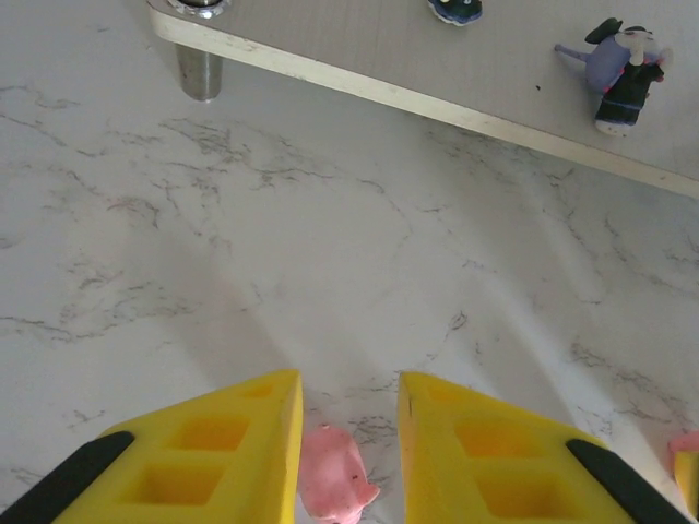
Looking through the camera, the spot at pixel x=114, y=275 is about two hundred seven millimetres away.
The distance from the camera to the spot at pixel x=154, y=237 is two hundred eighteen millimetres.
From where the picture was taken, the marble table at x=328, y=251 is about two hundred forty-three millimetres away.
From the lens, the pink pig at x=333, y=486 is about one hundred eighty-seven millimetres away.
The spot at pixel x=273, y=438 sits sixty-five millimetres from the camera.
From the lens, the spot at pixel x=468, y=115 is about two hundred twenty-one millimetres away.
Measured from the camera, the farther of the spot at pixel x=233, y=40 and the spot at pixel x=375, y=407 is the spot at pixel x=375, y=407.
